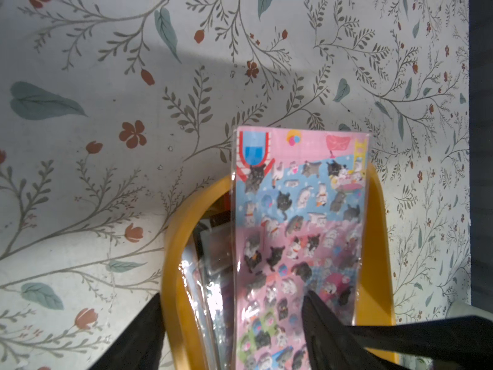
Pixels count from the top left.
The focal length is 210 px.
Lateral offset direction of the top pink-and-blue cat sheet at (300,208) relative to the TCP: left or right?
Right, no doubt.
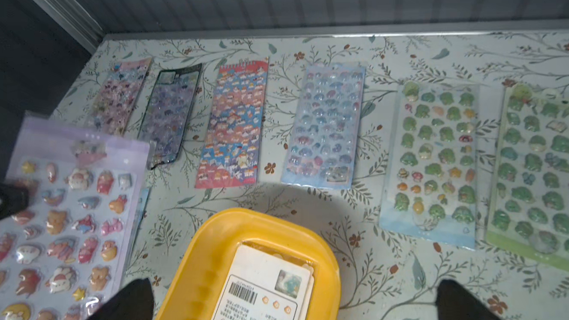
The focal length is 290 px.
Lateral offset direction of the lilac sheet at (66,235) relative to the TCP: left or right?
Left, no doubt.
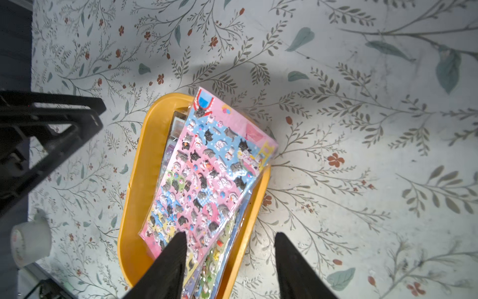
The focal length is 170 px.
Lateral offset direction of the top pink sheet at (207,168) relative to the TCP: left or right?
Left, no doubt.
